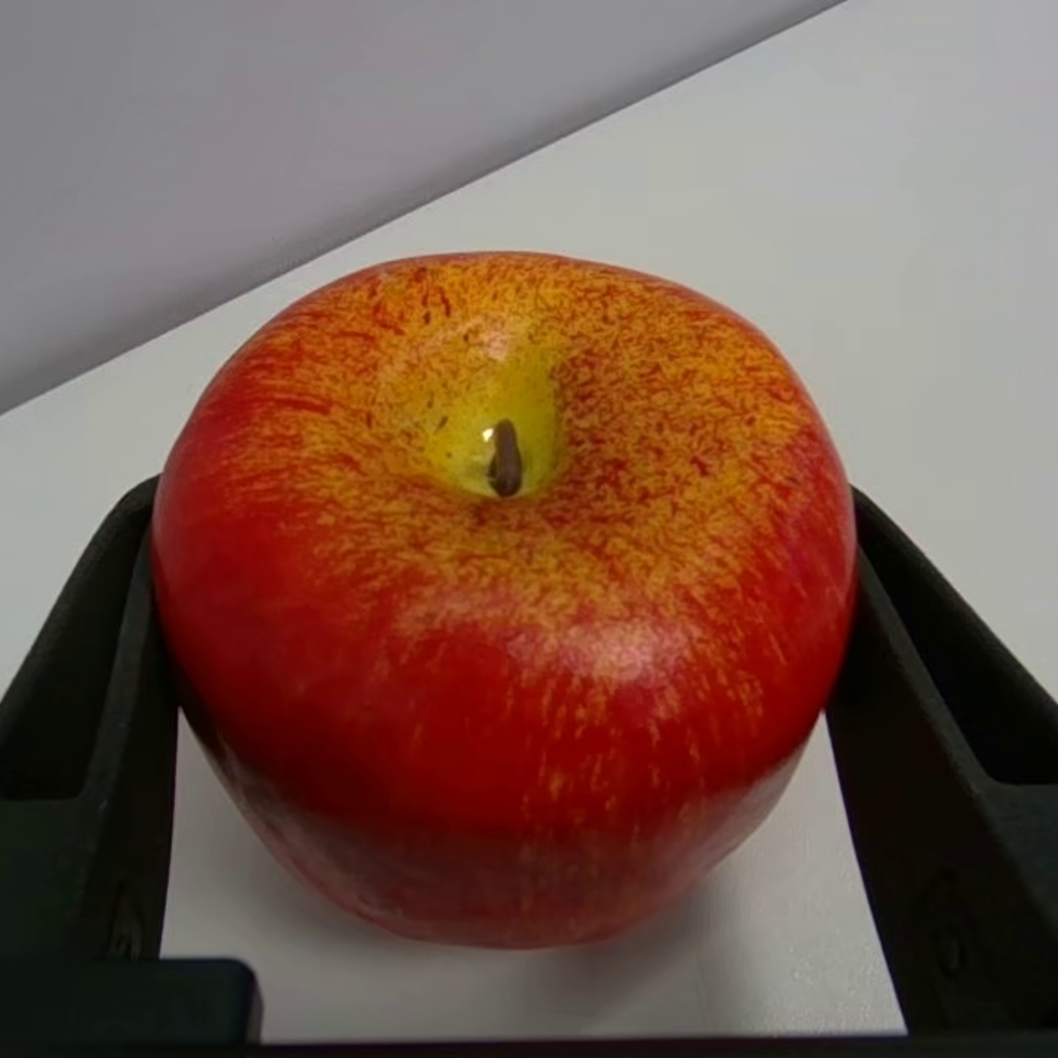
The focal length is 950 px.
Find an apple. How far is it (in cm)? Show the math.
Location: (507, 531)
Opposite edges: (156, 600), (853, 600)
Apparent size = 853 − 156 = 697 px
Physical size ≈ 6.5 cm
Depth = focal length × physical size / apparent size = 950 × 6.5 / 697 = 8.9 cm
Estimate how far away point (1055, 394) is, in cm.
18.6
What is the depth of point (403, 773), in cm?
7.5
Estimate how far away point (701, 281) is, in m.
0.214
